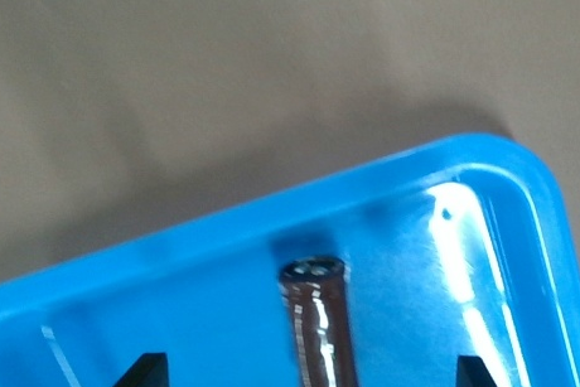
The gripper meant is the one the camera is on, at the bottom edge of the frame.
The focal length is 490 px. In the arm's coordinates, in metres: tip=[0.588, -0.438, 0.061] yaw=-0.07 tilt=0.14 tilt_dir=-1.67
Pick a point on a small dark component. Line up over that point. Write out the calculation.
Small dark component: pixel (312, 283)
Going straight down, the gripper lands at: (318, 326)
Error right in the image ≈ -0.002 m
Error up in the image ≈ 0.019 m
Image right, in the arm's axes = (cos(yaw), sin(yaw)) = (cos(-0.07), sin(-0.07)) = (0.998, -0.070)
Image up, in the arm's axes = (-sin(yaw), cos(yaw)) = (0.070, 0.998)
Move = error right · image right + error up · image up = -0.002 · (0.998, -0.070) + 0.019 · (0.070, 0.998) = (-0.001, 0.019) m
Goal = tip + move = (0.588, -0.438) + (-0.001, 0.019) = (0.587, -0.419) m
Distance to move = √((-0.001)² + 0.019²) = 0.019 m
Already lined up (within 0.02 m)? 0.019 < 0.02, so yes
